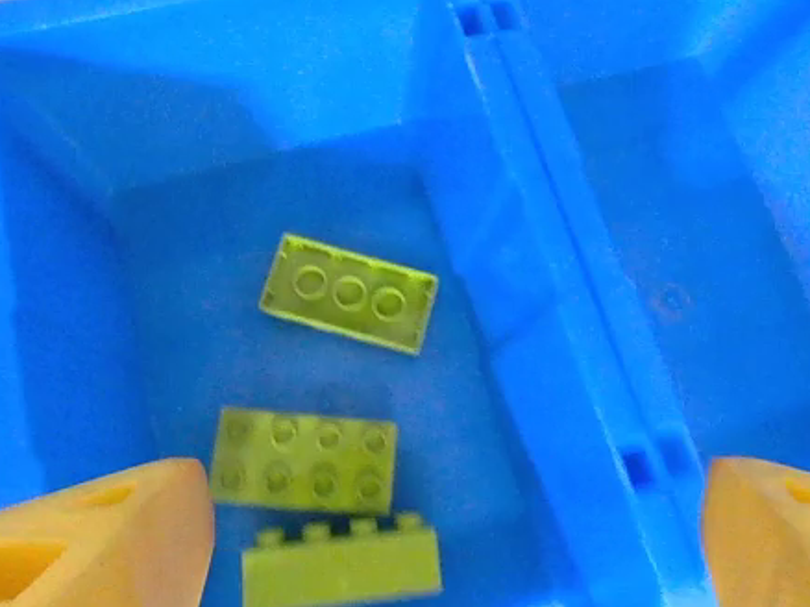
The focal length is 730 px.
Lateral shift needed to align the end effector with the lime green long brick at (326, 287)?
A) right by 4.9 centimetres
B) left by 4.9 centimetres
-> B
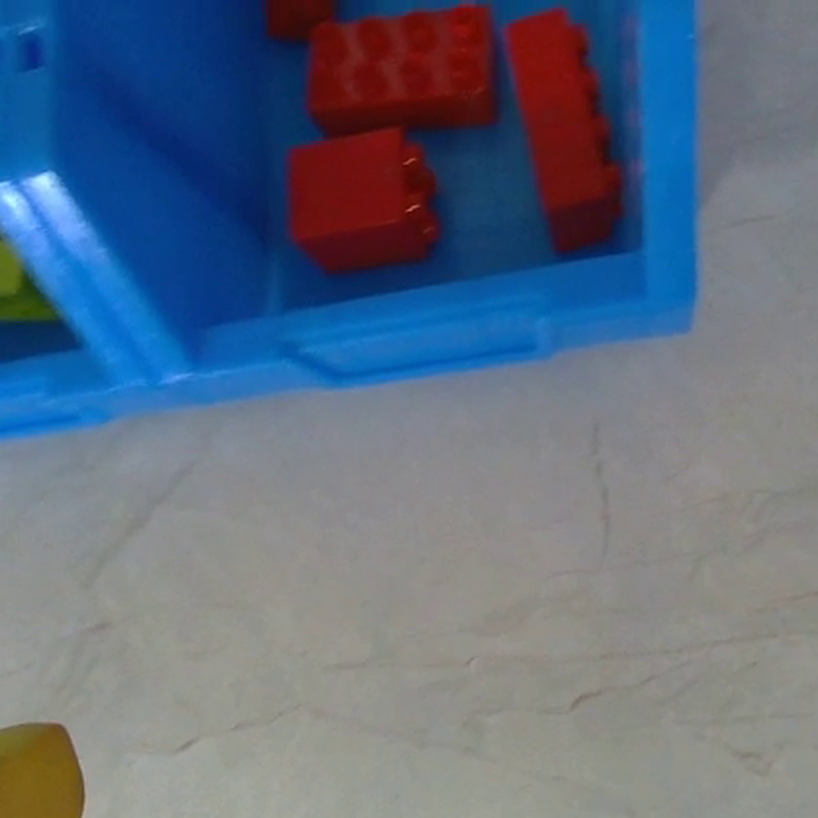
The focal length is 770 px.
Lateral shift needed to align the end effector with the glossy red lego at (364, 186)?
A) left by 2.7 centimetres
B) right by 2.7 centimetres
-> A
